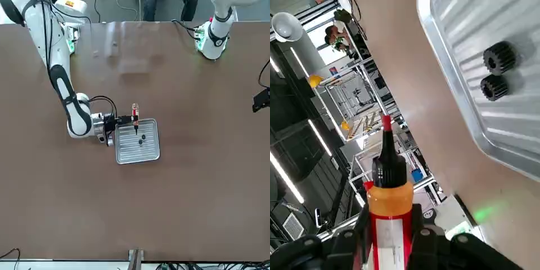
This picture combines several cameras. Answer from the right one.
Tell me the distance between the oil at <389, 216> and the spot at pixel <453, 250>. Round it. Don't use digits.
Four centimetres
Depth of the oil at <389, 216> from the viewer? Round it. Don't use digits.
Twelve centimetres
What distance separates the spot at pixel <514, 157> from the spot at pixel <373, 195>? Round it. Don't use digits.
Fifteen centimetres
